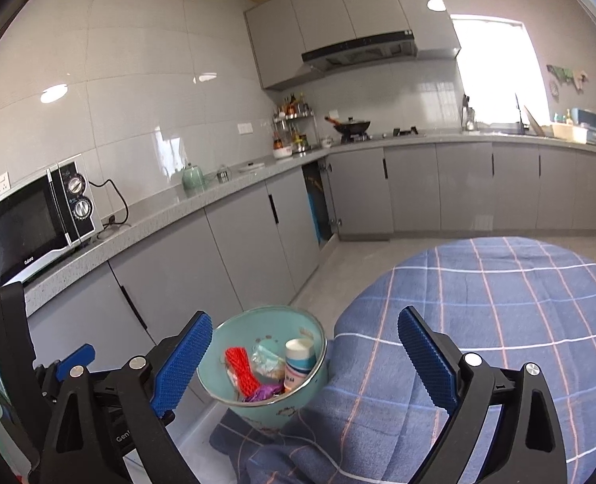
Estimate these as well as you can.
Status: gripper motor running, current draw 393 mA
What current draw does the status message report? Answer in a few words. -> 393 mA
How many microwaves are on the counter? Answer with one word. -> One
At what distance from the camera does the cloth @ column 484, row 300 appear? Tell me briefly. -> Somewhere near 11.7 in.
Quick sanity check: point column 402, row 204 more than 150 in out from the camera? Return a boolean. -> false
In the actual world, the spot @ column 299, row 362 is how far from the bucket @ column 266, row 408? Tell me briefly. -> roughly 5.2 in
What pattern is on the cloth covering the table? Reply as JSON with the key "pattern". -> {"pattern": "checked"}
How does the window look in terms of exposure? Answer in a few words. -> Overexposed, bright white
Which is nearer to the camera, would you say: point column 414, row 169 or the bucket @ column 266, row 408? Answer in a sentence. -> It's the bucket @ column 266, row 408.
